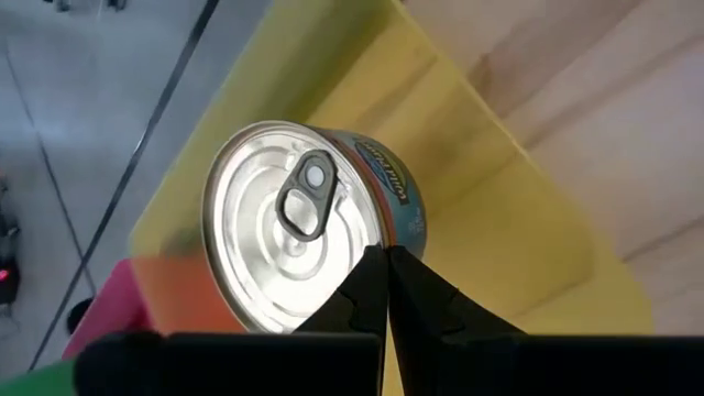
pixel (x=334, y=152) distance to camera ... 11.6 cm.
pixel (x=142, y=231) distance to camera ... 27.1 cm.
pixel (x=213, y=190) distance to camera ... 14.3 cm.
pixel (x=660, y=188) distance to camera ... 14.6 cm.
pixel (x=480, y=151) distance to camera ... 18.7 cm.
pixel (x=513, y=34) distance to camera ... 17.3 cm.
viewer distance to pixel (x=391, y=262) ... 9.2 cm.
Euclidean pixel (x=334, y=152)–pixel (x=480, y=151) ... 10.2 cm.
